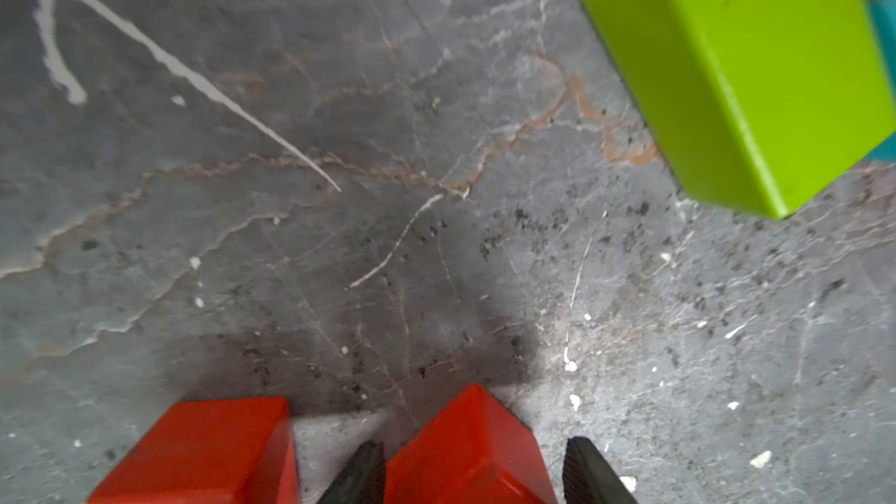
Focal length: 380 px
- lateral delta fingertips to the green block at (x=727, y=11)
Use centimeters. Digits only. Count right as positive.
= 4.3
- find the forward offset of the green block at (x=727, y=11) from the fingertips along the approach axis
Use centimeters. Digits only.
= 1.3
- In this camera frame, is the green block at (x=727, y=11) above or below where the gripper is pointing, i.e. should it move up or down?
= up
